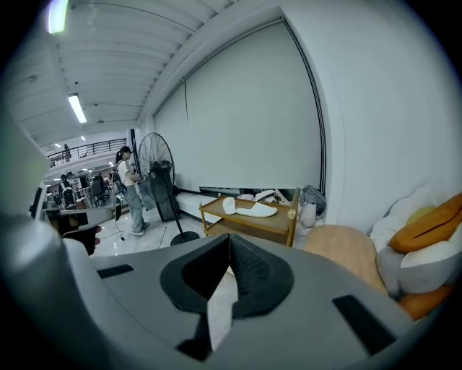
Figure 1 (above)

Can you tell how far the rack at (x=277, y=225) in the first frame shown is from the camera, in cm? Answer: about 51 centimetres
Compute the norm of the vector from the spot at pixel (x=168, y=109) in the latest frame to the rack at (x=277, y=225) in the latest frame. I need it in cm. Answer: about 277 centimetres
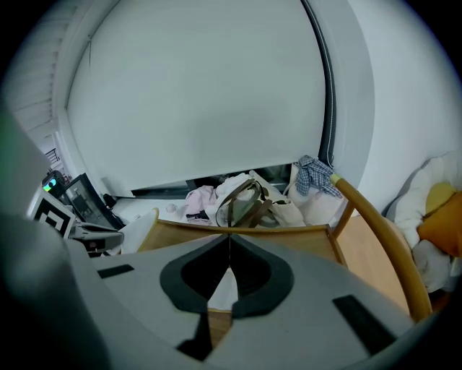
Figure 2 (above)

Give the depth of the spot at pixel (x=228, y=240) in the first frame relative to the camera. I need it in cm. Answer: about 10 centimetres
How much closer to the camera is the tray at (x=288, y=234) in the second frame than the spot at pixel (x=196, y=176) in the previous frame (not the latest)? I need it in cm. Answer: 156 centimetres
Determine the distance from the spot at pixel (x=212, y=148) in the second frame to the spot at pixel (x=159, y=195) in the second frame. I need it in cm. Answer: about 85 centimetres
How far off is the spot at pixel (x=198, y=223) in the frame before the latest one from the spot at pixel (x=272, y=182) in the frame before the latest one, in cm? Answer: about 140 centimetres
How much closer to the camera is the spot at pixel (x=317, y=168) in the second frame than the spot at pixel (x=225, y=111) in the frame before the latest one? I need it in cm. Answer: 74 centimetres
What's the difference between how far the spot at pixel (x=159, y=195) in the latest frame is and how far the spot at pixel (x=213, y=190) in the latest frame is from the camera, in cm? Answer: about 22 centimetres
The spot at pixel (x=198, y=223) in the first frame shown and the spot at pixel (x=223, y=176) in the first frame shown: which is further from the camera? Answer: the spot at pixel (x=198, y=223) in the first frame shown
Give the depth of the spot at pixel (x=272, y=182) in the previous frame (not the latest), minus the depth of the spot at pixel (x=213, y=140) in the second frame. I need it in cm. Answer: 57 centimetres
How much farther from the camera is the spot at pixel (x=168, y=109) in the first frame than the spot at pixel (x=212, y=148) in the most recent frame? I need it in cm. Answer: 128 centimetres
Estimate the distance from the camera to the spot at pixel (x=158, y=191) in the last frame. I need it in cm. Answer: about 106 centimetres
